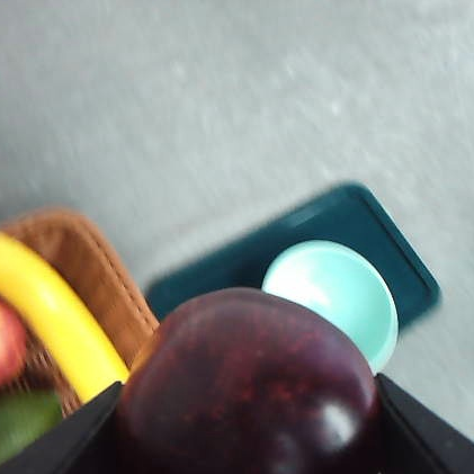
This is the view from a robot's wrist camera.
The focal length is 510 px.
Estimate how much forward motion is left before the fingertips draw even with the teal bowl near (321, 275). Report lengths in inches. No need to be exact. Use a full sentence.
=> The gripper's remaining advance to be level with the teal bowl near (321, 275) is 13 in.
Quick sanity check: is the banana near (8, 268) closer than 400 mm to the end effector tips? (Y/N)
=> Y
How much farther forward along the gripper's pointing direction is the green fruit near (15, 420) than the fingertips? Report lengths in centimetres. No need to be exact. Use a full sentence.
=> The fingertips would come level with the green fruit near (15, 420) after a forward move of 18 cm.
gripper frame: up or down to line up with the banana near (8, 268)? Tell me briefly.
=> You'd move down.
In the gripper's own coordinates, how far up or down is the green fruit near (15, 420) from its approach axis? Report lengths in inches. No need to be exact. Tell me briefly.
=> The gripper should go 6 in down.
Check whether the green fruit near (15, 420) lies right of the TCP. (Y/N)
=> N
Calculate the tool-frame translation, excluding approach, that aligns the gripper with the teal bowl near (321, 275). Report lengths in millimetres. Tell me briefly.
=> Shift 65 mm to the right and 100 mm down.
